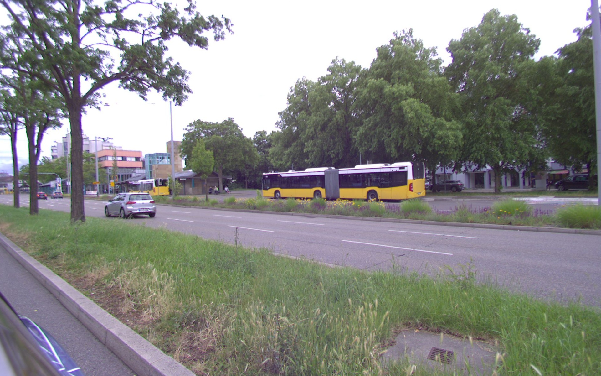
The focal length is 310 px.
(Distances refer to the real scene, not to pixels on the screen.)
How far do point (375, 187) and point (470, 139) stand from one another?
389 inches

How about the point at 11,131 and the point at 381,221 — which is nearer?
the point at 381,221

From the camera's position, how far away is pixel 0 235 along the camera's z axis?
33.7 feet

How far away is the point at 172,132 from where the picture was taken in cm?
3463

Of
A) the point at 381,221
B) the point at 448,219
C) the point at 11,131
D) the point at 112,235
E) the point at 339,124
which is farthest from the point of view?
the point at 339,124

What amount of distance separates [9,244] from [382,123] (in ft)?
84.5

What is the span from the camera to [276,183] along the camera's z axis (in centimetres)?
3505

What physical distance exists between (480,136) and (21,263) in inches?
1148

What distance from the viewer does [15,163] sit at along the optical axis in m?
23.4

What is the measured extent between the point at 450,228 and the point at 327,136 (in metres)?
22.0

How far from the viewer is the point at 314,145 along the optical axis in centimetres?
3348

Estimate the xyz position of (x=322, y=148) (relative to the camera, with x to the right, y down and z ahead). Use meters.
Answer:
(2.75, -3.90, 32.72)

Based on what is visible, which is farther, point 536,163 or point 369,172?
point 536,163

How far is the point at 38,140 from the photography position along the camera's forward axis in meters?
17.7

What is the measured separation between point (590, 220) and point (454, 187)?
32887mm

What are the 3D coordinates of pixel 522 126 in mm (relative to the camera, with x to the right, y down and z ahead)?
(18789, -4881, 25906)

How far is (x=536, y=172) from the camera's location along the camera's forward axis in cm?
2800

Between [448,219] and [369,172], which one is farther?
[369,172]

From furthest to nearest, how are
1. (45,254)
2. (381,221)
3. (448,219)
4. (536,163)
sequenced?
(536,163), (381,221), (448,219), (45,254)

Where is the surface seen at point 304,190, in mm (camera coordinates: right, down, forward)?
(879, 338, 30993)

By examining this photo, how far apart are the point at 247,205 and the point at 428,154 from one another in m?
16.6

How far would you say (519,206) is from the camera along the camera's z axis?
12128mm

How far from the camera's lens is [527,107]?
81.7ft
